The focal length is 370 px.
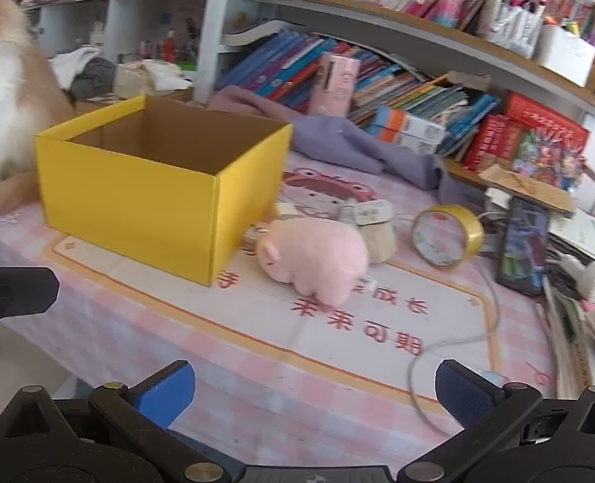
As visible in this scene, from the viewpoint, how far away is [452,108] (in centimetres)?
74.8

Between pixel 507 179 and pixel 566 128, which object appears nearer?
pixel 507 179

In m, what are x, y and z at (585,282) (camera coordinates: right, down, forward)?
(0.398, 0.048, 0.403)

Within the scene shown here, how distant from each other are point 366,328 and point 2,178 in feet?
1.742

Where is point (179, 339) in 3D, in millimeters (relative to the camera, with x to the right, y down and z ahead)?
(-102, 83, 304)

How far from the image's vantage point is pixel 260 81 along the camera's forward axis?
86.4 centimetres

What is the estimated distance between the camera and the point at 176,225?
1.096 ft

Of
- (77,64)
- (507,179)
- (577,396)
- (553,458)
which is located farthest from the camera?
(77,64)

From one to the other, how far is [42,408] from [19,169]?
0.516m

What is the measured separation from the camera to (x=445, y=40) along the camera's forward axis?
0.657m

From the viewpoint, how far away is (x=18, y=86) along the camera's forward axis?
14.46 inches

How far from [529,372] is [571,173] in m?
0.569

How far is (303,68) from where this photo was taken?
817 millimetres

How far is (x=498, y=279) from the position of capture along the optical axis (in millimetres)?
479

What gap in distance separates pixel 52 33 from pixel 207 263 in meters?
1.341

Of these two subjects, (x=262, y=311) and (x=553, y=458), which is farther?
(x=262, y=311)

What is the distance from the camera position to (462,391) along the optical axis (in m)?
0.107

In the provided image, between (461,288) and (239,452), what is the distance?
33.9 cm

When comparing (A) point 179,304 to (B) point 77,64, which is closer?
(A) point 179,304

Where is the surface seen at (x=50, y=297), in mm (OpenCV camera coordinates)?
(-100, 20, 127)

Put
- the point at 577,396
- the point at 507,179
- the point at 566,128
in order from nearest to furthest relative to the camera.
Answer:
1. the point at 577,396
2. the point at 507,179
3. the point at 566,128

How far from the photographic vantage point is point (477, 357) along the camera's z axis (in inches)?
13.75

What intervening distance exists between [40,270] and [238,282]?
0.263 m
